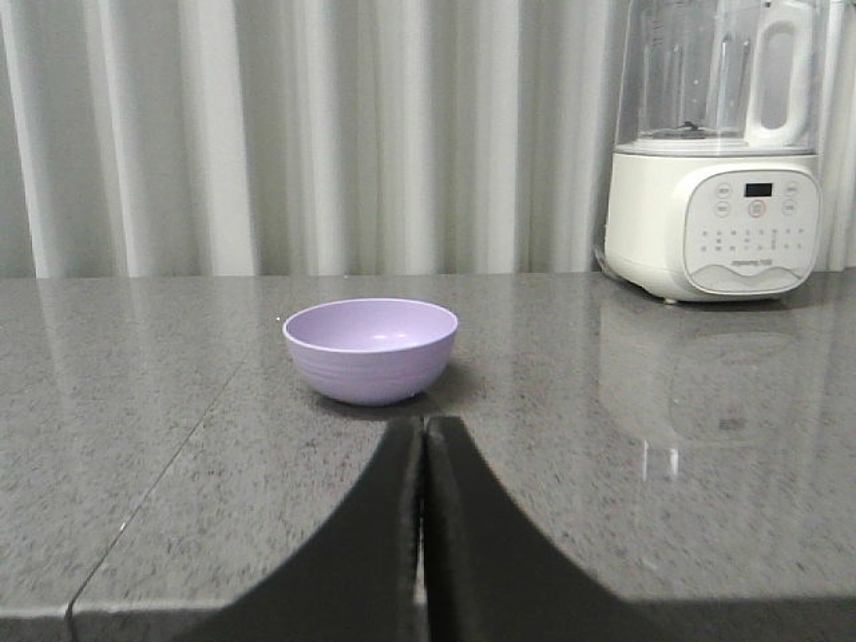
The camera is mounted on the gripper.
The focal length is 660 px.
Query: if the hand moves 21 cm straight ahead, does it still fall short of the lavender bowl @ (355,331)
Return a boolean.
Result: true
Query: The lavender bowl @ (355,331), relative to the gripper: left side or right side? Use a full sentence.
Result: Horizontally, the lavender bowl @ (355,331) is offset from the gripper to the left.
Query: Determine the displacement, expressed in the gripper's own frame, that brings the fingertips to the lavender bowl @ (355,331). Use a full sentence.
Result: The fingertips will meet the lavender bowl @ (355,331) after a gripper-frame move of 5.8 cm to the left, 15.4 cm down and 40.8 cm forward.
